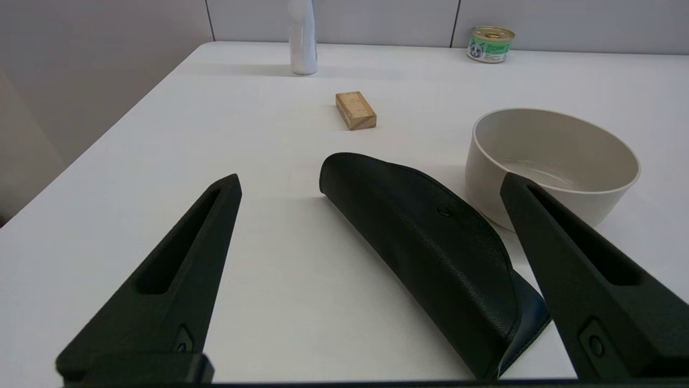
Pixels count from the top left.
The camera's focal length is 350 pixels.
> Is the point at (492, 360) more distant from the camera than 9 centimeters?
yes
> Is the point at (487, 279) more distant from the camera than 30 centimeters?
no
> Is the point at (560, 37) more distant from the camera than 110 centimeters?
no
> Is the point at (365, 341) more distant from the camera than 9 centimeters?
yes
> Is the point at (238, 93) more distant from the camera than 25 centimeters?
yes
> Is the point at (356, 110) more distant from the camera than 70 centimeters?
no
